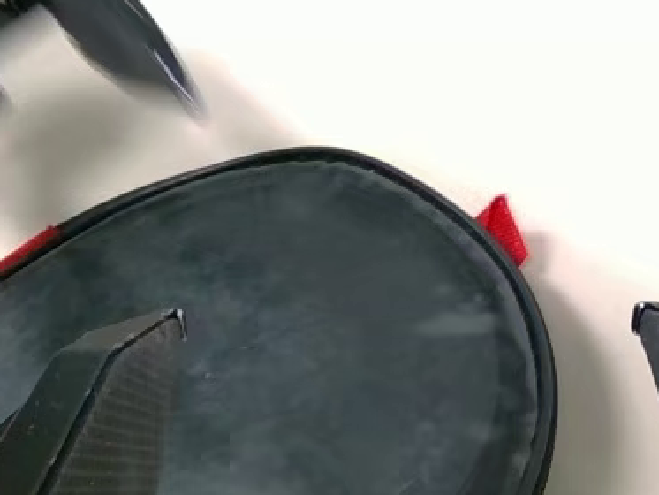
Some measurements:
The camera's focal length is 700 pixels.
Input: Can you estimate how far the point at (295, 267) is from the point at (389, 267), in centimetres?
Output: 3.0
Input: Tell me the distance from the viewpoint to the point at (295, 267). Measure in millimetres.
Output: 218
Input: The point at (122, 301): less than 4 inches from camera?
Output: No.
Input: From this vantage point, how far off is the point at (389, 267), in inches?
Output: 8.2
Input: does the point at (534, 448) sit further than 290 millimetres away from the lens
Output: No.
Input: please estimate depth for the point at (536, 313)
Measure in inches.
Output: 7.2
